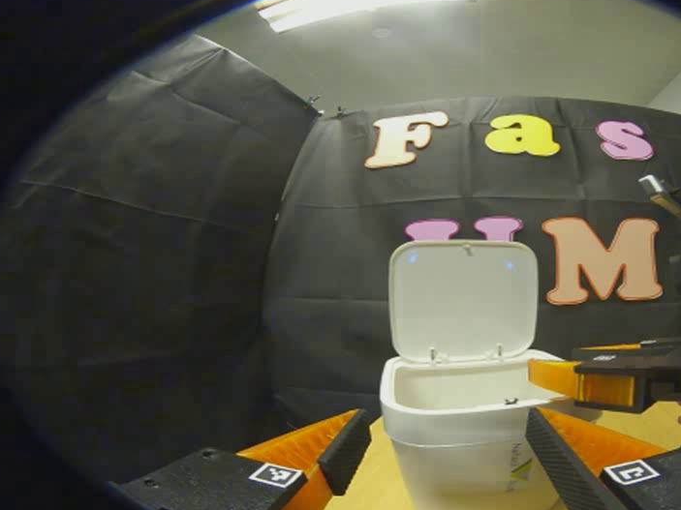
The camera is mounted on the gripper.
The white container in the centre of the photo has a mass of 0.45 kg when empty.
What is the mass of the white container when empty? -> The white container has a mass of 0.45 kg when empty.
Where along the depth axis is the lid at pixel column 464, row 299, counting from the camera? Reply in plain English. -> Estimated at 35.7 cm.
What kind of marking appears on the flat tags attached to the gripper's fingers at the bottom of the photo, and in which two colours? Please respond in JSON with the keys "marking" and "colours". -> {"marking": "square fiducial marker", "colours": ["black", "white"]}
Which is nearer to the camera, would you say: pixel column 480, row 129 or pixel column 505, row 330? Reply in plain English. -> Closer: pixel column 505, row 330
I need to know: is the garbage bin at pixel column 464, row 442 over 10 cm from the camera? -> yes
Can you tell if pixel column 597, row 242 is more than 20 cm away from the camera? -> yes
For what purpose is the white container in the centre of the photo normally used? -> It is normally used for holding small items of waste.
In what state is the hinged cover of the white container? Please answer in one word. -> Open
